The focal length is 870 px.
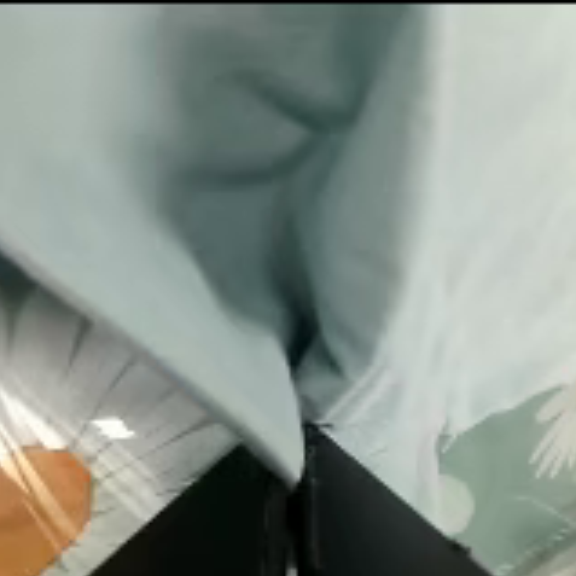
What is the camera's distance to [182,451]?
0.211 metres

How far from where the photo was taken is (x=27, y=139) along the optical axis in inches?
5.91

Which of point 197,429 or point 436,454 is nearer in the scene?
point 197,429

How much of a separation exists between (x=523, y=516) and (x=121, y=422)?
292 mm

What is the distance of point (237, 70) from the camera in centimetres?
18.0

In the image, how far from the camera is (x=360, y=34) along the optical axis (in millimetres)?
197

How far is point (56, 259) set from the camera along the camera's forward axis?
161 mm

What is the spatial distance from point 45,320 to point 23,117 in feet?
0.128

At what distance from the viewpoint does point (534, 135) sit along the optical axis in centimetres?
27.1

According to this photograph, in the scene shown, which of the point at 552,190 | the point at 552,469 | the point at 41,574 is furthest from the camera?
the point at 552,469

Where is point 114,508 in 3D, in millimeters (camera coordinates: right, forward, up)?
(-41, 202, -52)

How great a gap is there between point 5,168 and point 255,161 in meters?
0.062

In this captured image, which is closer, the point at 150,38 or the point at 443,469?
the point at 150,38

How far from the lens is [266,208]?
202 mm

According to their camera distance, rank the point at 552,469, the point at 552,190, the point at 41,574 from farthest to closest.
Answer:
the point at 552,469 > the point at 552,190 > the point at 41,574

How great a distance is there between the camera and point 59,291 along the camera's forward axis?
0.164 meters

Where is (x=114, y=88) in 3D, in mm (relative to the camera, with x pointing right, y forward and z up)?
(-31, 160, 36)

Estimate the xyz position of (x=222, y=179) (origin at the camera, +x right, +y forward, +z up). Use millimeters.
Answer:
(-14, 190, 24)

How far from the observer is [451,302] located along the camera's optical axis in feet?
0.902

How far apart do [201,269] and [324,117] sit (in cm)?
4.6

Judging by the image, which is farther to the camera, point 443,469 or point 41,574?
point 443,469

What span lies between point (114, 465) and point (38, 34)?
97 millimetres
